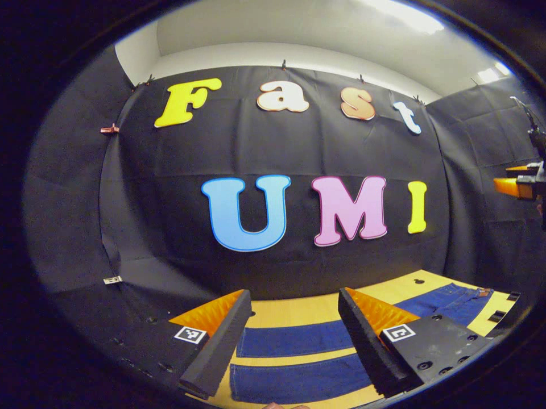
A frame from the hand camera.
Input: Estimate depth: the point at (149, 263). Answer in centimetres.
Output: Approximately 62.7 cm
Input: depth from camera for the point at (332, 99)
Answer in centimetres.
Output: Approximately 69.6 cm
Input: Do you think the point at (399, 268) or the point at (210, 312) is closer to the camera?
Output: The point at (210, 312)
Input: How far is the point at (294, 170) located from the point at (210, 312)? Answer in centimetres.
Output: Approximately 64.3 cm
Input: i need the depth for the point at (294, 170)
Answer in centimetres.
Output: Approximately 68.6 cm
